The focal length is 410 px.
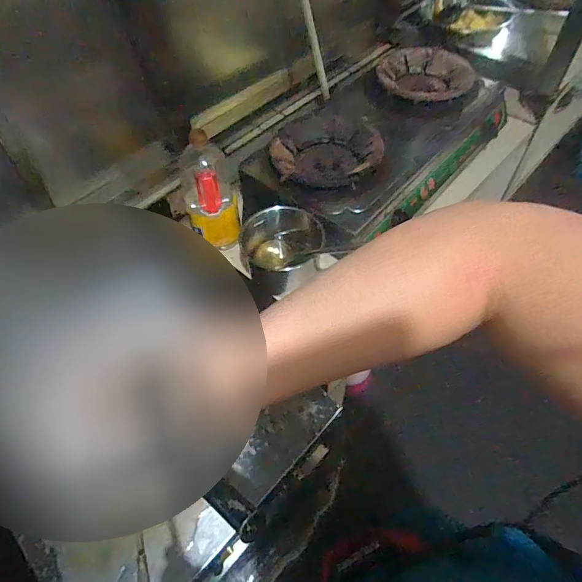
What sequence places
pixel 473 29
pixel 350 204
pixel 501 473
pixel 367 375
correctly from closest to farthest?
pixel 501 473 < pixel 367 375 < pixel 350 204 < pixel 473 29

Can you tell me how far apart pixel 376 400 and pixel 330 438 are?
104mm

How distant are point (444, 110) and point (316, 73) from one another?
35.3 cm

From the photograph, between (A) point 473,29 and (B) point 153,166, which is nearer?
(B) point 153,166

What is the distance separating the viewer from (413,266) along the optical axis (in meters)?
0.221

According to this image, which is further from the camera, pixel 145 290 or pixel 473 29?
pixel 473 29

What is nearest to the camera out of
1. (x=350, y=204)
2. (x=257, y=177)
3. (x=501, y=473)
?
(x=501, y=473)

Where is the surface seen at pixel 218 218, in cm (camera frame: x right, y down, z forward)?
(-15.4, -15.4, 86.4)

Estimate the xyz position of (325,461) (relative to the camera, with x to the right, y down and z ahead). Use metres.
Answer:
(0.060, 0.295, 0.706)

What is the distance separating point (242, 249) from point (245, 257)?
0.064ft

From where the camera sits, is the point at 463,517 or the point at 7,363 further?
the point at 7,363

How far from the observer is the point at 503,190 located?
1334mm

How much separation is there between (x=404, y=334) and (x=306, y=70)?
111.6 cm

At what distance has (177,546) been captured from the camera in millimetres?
621

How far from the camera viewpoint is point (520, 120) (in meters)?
1.117

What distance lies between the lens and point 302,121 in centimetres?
100.3

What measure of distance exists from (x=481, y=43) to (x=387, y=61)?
392 mm

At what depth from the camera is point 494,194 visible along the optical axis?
131.5cm

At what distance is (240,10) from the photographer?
1.017 meters

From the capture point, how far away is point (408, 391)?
68.8 cm

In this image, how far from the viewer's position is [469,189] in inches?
39.98

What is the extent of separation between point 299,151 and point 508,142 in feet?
2.006

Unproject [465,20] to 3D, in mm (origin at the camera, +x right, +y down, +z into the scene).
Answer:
(526, -815, 1233)
